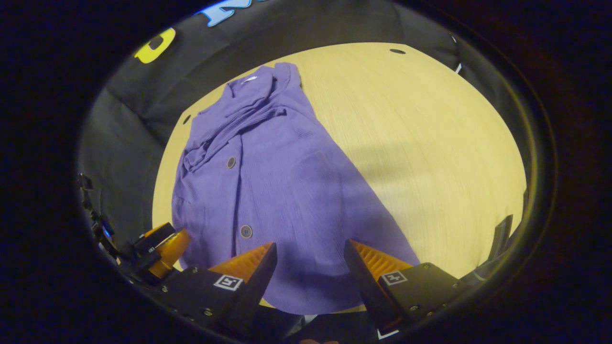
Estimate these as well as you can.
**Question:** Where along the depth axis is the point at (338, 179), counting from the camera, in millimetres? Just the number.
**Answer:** 171

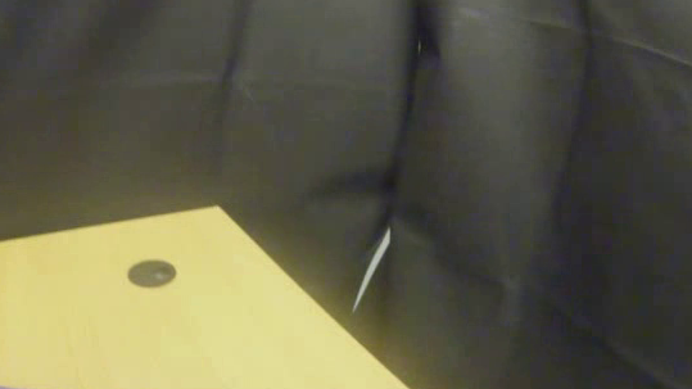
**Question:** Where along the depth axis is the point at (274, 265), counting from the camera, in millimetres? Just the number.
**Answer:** 434

